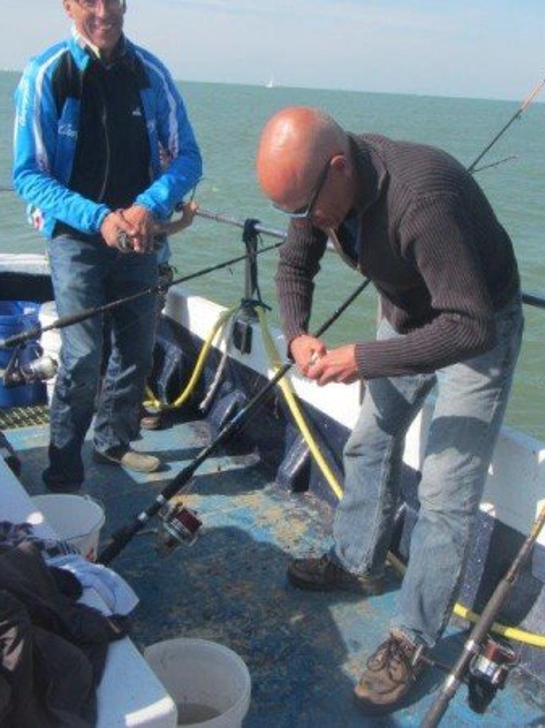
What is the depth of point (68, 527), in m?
3.117
